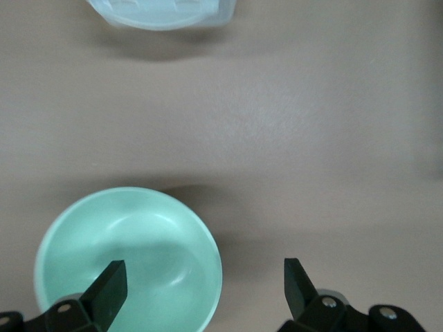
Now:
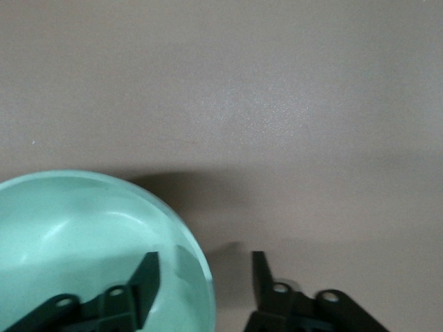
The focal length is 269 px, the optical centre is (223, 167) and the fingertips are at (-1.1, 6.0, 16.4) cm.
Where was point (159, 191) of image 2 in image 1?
[182, 197]
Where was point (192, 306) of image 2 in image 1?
[208, 278]
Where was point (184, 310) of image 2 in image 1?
[202, 281]
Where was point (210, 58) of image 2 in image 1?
[218, 104]
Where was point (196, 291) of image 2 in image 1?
[208, 269]
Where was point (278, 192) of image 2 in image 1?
[267, 199]
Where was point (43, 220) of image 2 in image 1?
[104, 216]
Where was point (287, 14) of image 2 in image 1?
[273, 72]
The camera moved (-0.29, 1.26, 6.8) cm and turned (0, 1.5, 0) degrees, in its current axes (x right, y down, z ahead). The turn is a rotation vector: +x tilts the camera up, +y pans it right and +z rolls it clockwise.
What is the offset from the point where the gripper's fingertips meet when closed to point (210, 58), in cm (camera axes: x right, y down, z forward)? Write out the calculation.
Same point in image 1: (218, 104)
Lens distortion: small
Corrected for the turn = (218, 104) rotated by (0, -1.5, 0) degrees = (211, 104)
Parallax in y = 104 − 58 = 46 px
Pixels from centre = 104 − 167 = -63 px
Depth = (focal length × move down − pixels from centre × move ahead) / parallax = (269 × 1.26 − (-63) × 6.8) / 46 = (338.94 − (-428.4)) / 46 = 767.34 / 46 = 16.7 cm
Right of the camera = (x − centre x) × depth / focal length = (210 − 223) × 16.7 / 269 = -0.8 cm
Down from the camera = (y − centre y) × depth / focal length = (58 − 167) × 16.7 / 269 = -6.8 cm
From the fingertips = (right, down, depth) − fingertips = (-0.8, -6.8, 16.7) − (-1.1, 6.0, 16.4) = (0.3, -12.8, 0.3) cm
Between the fingers? no
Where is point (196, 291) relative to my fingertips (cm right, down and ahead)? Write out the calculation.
Same point in image 1: (208, 269)
Lens distortion: small
Corrected for the turn = (208, 269) rotated by (0, -1.5, 0) degrees = (201, 269)
Parallax in y = 269 − 291 = -22 px
Pixels from centre = 269 − 167 = 102 px
Depth = (focal length × move down − pixels from centre × move ahead) / parallax = (269 × 1.26 − 102 × 6.8) / (-22) = (338.94 − 693.6) / (-22) = -354.66 / (-22) = 16.1 cm
Right of the camera = (x − centre x) × depth / focal length = (196 − 223) × 16.1 / 269 = -1.6 cm
Down from the camera = (y − centre y) × depth / focal length = (291 − 167) × 16.1 / 269 = 7.4 cm
From the fingertips = (right, down, depth) − fingertips = (-1.6, 7.4, 16.1) − (-1.1, 6.0, 16.4) = (-0.5, 1.4, -0.3) cm
Between the fingers? maybe
